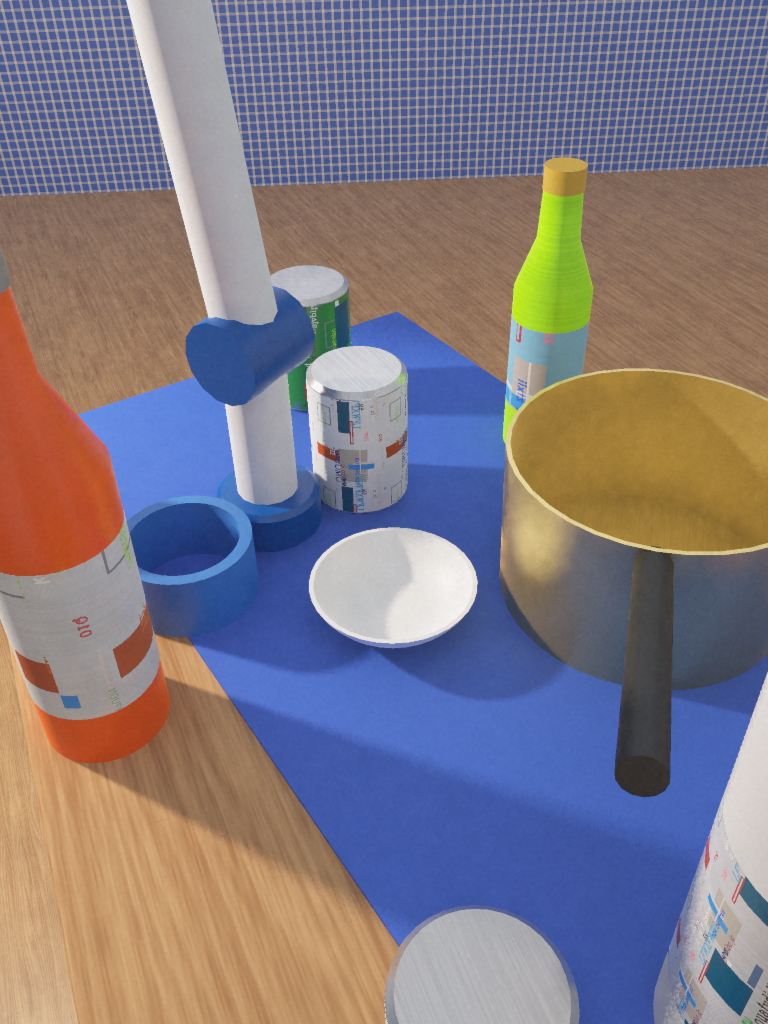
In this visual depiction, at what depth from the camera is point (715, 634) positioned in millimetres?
553

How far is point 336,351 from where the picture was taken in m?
0.701

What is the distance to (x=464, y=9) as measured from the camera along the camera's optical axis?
10.617ft

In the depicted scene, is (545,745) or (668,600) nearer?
(668,600)

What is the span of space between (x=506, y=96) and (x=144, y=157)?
4.448 ft

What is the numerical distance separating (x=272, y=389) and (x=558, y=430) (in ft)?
0.681

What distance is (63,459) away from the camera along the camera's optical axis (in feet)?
1.441

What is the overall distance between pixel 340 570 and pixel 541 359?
0.230 metres

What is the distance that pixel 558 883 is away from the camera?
485 millimetres

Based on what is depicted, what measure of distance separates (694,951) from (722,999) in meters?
0.019

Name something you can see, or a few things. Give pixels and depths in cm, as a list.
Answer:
- pot (646, 491): 72.2 cm
- can (358, 428): 67.0 cm

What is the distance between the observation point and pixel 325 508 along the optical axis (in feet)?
2.398

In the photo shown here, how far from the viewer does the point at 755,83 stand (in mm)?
3448

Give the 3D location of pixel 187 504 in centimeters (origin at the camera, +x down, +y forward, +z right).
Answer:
(-0.5, 66.2, -13.9)

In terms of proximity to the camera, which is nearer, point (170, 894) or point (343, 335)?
point (170, 894)

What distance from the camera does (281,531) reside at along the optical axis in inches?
26.64

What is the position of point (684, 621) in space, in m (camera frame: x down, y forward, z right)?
(0.064, 0.543, 0.174)
